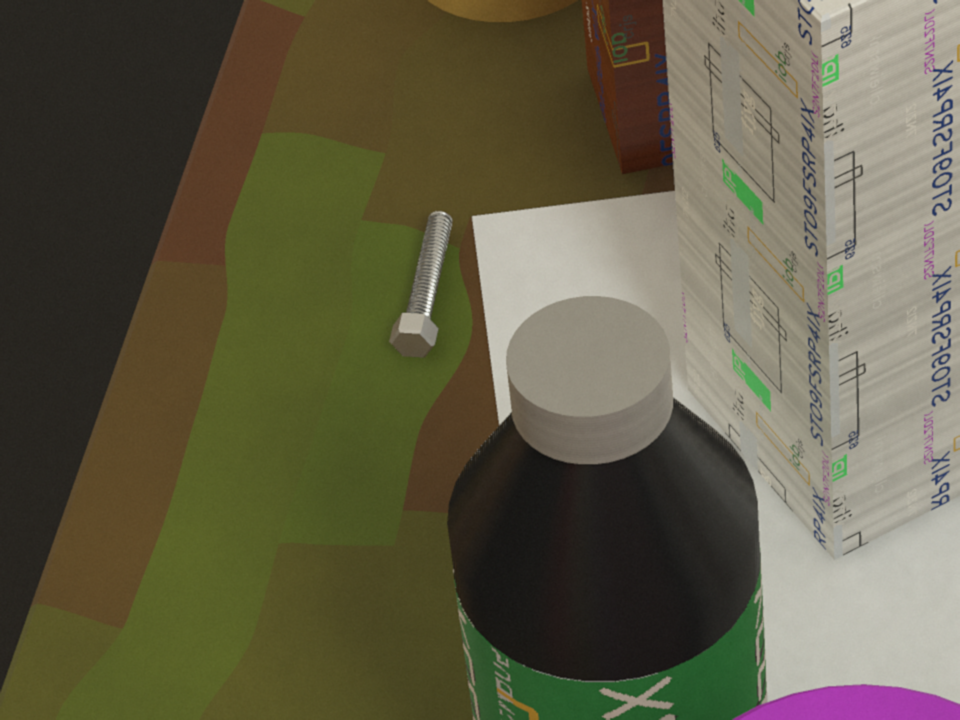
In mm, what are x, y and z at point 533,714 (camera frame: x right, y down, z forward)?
(10, 68, 750)

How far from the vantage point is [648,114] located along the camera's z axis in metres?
0.937

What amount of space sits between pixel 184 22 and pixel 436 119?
1417 millimetres

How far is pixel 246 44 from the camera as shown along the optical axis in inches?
39.14

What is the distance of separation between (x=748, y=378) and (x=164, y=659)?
0.468 feet

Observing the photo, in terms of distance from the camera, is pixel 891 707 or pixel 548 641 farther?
pixel 548 641

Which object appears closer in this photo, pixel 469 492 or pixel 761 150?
pixel 469 492

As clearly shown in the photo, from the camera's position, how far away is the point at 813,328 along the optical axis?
0.814 meters

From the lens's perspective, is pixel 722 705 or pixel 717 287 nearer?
pixel 722 705

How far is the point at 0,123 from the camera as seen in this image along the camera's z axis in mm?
2322

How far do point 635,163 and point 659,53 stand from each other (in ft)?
0.115

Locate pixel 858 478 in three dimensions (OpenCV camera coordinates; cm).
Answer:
(8.2, 2.6, 84.7)

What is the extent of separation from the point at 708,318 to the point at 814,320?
2.31 inches

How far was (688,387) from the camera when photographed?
0.898 metres

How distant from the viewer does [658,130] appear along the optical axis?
3.089 feet

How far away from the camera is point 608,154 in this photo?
956mm

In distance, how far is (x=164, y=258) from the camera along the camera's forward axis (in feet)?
3.099

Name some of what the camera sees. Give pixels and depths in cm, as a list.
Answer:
- bottle (606, 536): 72.0 cm
